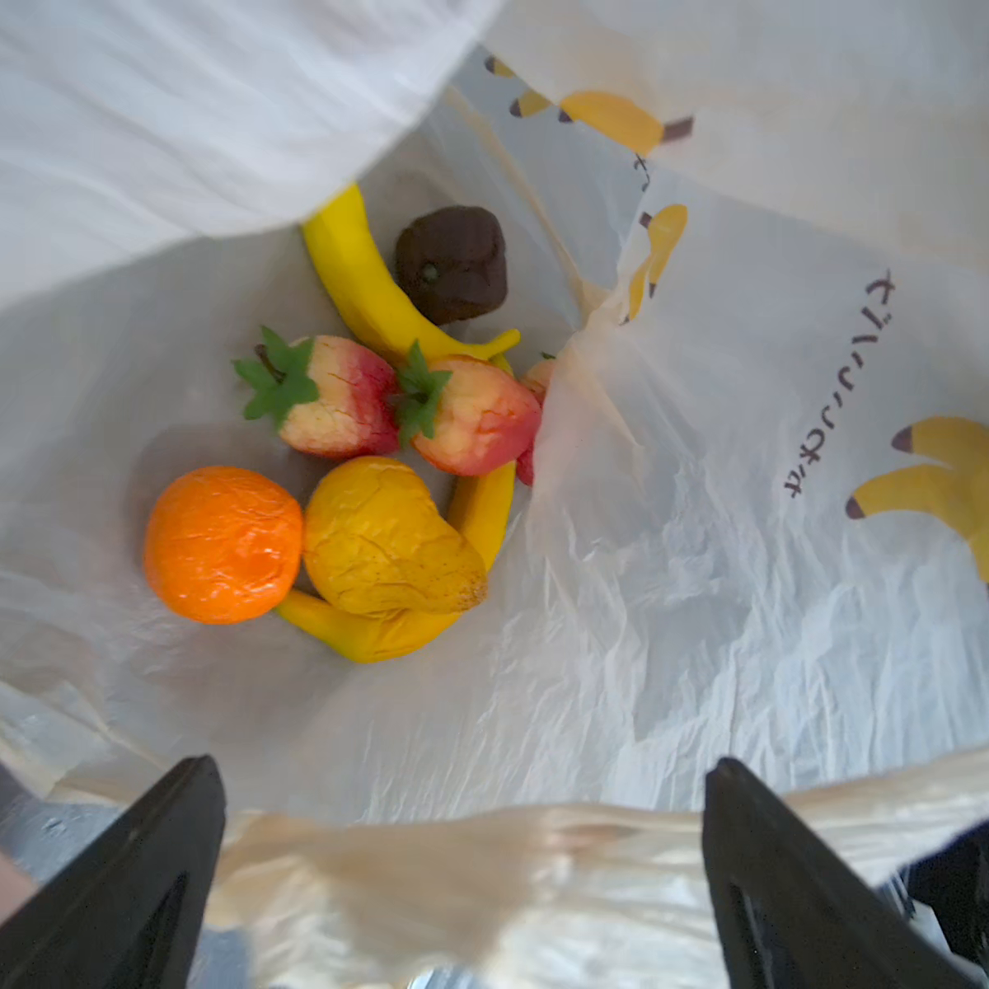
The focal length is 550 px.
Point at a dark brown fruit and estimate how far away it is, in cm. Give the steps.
Pixel: (449, 245)
Endpoints: (397, 275), (504, 253)
Span in the image = √((504 - 397)² + (275 - 253)²) = 109 px
Actual span ≈ 5.6 cm
Depth = focal length · actual span / span in the image = 550 · 5.6 / 109 = 28.3 cm
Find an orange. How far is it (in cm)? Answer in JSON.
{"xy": [224, 537], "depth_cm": 21.3}
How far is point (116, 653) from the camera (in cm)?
22.0
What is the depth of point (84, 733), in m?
0.213
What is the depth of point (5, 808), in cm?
19.8
